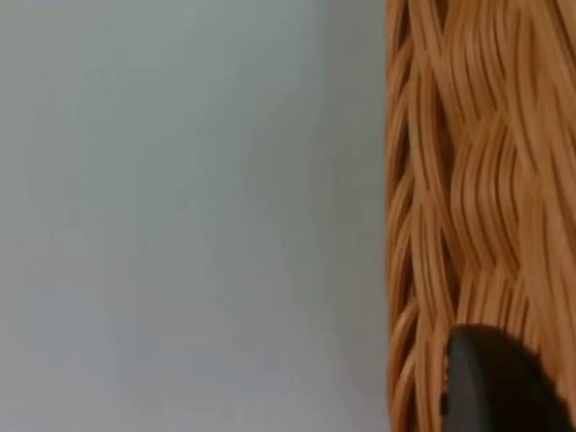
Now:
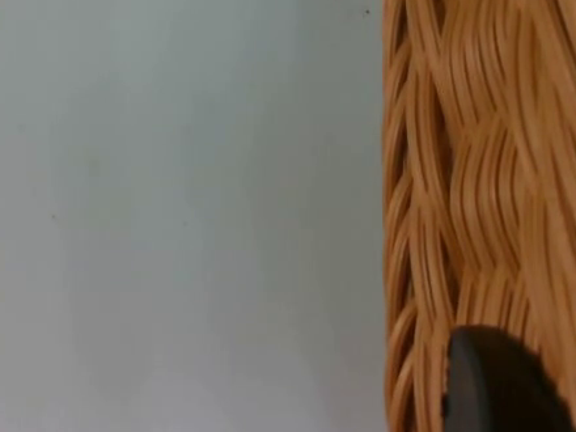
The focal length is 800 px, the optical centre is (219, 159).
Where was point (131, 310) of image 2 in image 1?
[215, 340]
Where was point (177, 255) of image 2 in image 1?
[260, 289]
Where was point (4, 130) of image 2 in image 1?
[105, 160]
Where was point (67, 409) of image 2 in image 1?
[151, 431]
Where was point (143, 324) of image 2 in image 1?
[225, 354]
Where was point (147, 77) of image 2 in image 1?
[240, 115]
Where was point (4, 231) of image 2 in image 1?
[101, 256]
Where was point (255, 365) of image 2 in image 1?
[332, 403]
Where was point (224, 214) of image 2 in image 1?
[307, 251]
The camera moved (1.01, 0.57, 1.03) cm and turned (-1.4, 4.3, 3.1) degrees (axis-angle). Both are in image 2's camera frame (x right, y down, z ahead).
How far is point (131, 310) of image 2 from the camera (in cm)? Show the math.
Same point in image 1: (215, 340)
Lens distortion: small
Without the rotation = (215, 340) rotated by (1.4, -4.3, -3.1) degrees = (164, 322)
Disparity in x = 164 - 131 = 33 px
Pixels from centre = 164 - 219 = -55 px
Depth = (focal length * move right - pixels from centre * move ahead) / disparity = (800 * 1.01 - (-55) * 1.03) / 33 = (808 - (-56.65)) / 33 = 864.65 / 33 = 26.2 cm
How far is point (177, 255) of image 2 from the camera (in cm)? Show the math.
Same point in image 1: (260, 289)
Lens distortion: small
Without the rotation = (260, 289) rotated by (1.4, -4.3, -3.1) degrees = (206, 268)
Disparity in x = 206 - 177 = 29 px
Pixels from centre = 206 - 219 = -13 px
Depth = (focal length * move right - pixels from centre * move ahead) / disparity = (800 * 1.01 - (-13) * 1.03) / 29 = (808 - (-13.39)) / 29 = 821.39 / 29 = 28.3 cm
